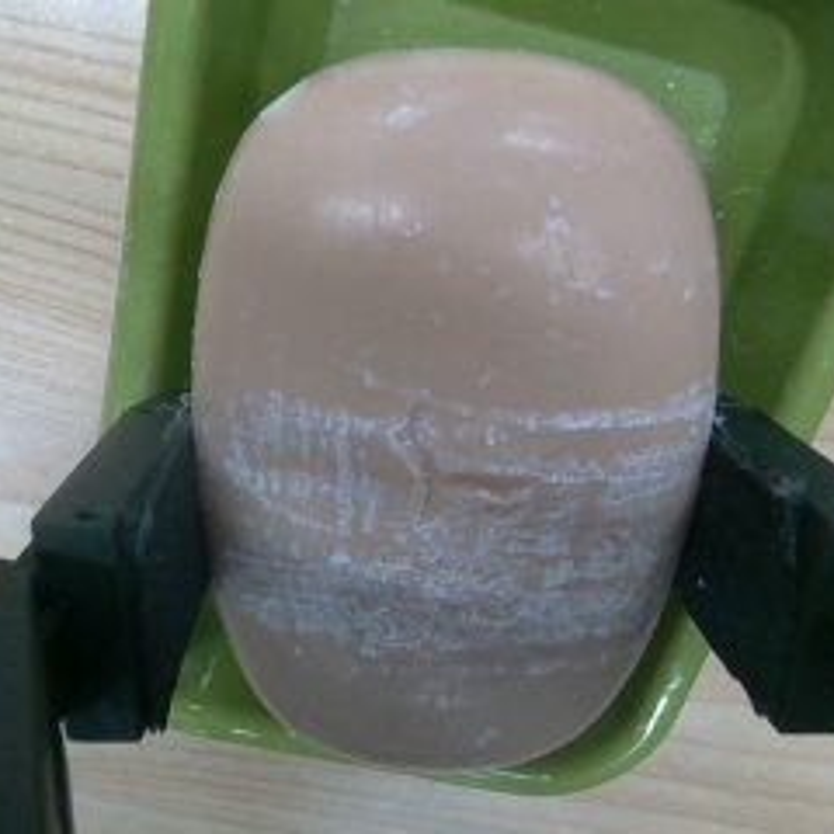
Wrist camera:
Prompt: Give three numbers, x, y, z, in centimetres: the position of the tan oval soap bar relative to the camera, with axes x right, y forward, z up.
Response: [0.6, 6.7, 0.7]

